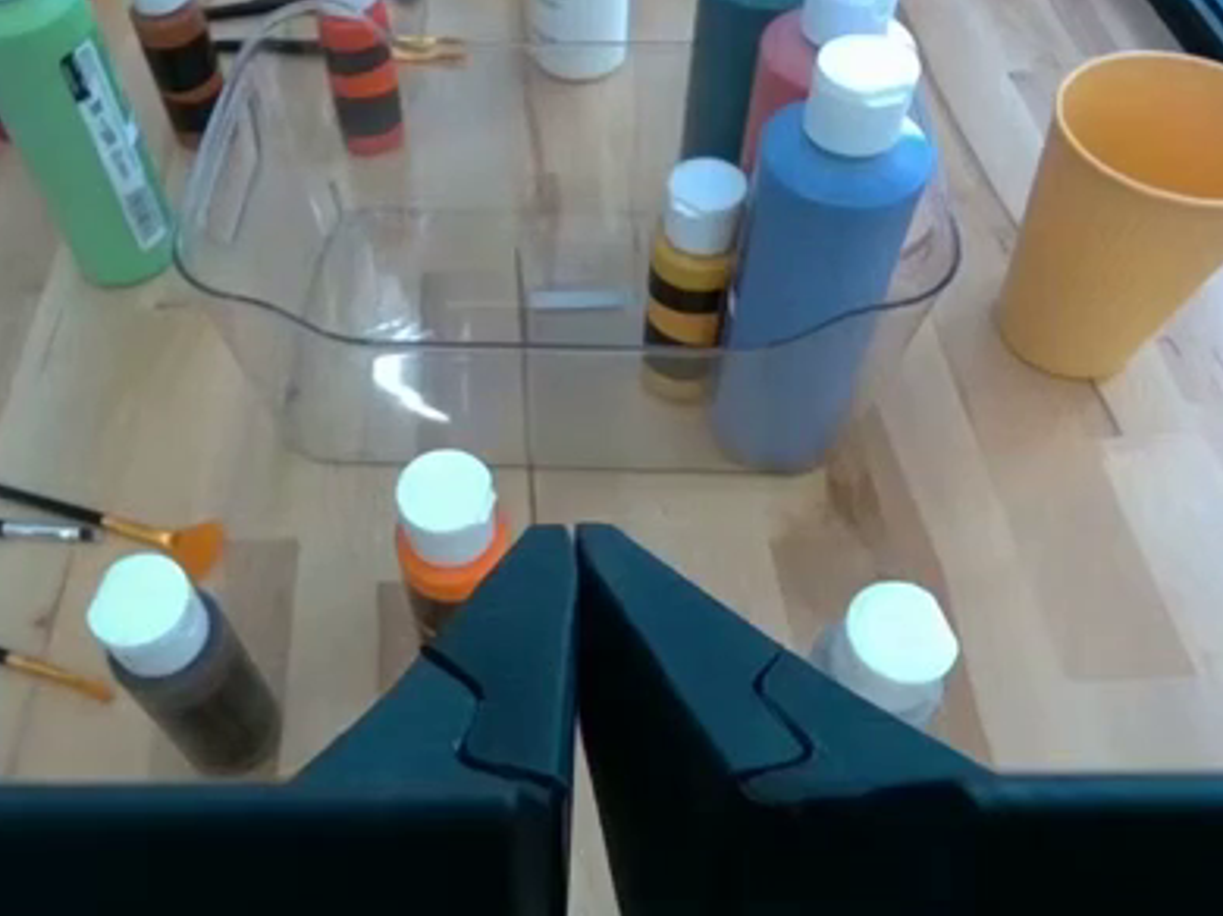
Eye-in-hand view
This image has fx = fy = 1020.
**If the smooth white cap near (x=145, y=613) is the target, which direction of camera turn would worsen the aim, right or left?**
Right

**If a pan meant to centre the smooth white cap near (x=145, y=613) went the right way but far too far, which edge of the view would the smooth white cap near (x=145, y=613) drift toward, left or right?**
Right

